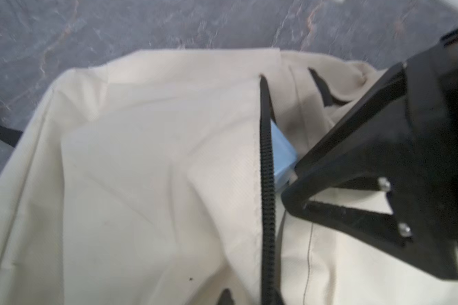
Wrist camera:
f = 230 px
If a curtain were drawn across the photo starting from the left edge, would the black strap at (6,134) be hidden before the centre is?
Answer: yes
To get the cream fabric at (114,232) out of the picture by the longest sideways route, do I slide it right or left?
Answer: right
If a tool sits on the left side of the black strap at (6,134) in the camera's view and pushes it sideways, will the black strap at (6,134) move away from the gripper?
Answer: no
